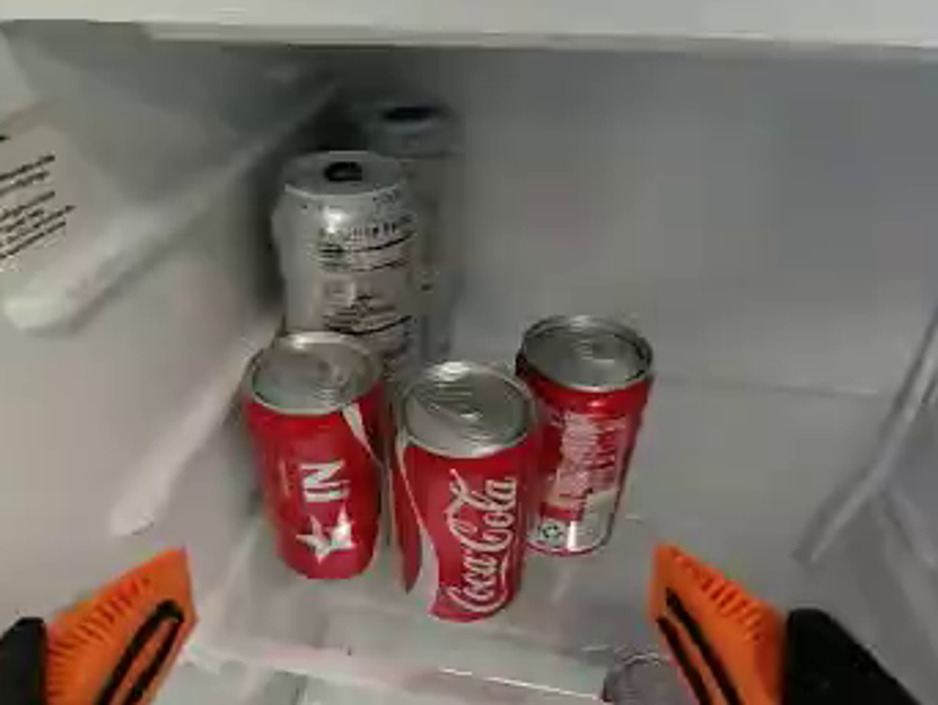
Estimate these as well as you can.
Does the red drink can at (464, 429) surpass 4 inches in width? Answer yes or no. No
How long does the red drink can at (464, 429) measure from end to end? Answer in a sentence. The estimated length of the red drink can at (464, 429) is 4.3 inches.
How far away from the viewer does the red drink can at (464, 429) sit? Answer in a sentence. The camera sees the red drink can at (464, 429) at a depth of 9.2 inches.
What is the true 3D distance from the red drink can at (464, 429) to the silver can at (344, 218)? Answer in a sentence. The silver can at (344, 218) lies at a distance from the red drink can at (464, 429) of about 4.2 inches.
